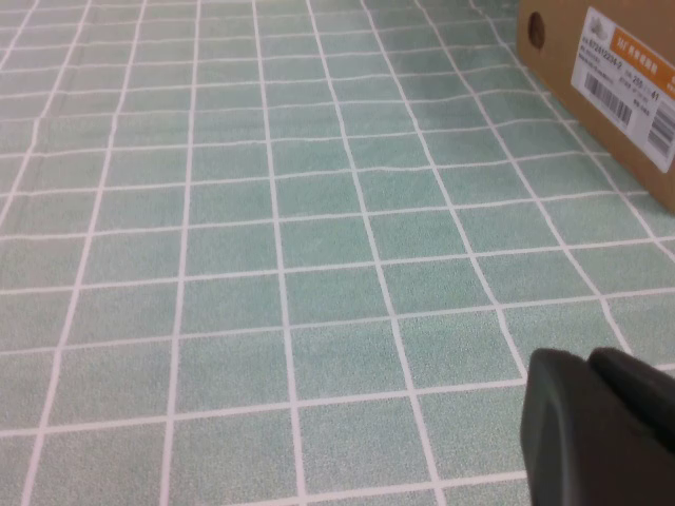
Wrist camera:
Looking through the camera, the spot at pixel (538, 396) is about 10.8 centimetres away.
Looking through the camera, the spot at pixel (213, 256) is about 31.5 centimetres away.
Looking through the camera, the spot at pixel (310, 47) is about 49.0 centimetres away.
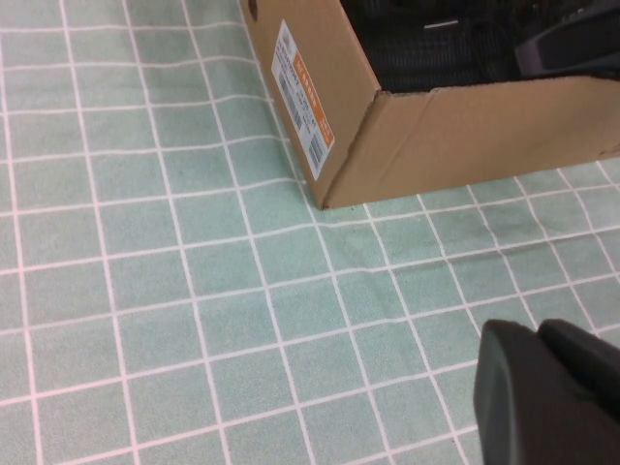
Looking through the camera, the spot at pixel (579, 396) is about 8.0 centimetres away.
Looking through the camera, the spot at pixel (130, 24) is about 45.9 centimetres away.
Looking through the camera, the spot at pixel (172, 184) is about 40.2 centimetres away.
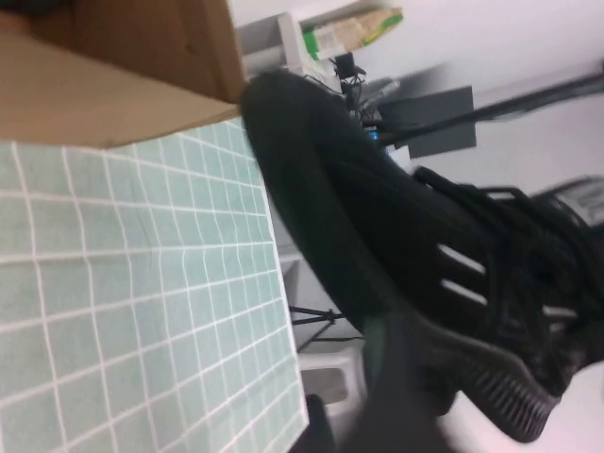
Looking through the camera, the spot at pixel (219, 74) is about 38.8 centimetres away.
Looking through the camera, the spot at pixel (343, 347) is about 226.3 centimetres away.
Looking through the camera, the spot at pixel (61, 195) is about 37.4 centimetres away.
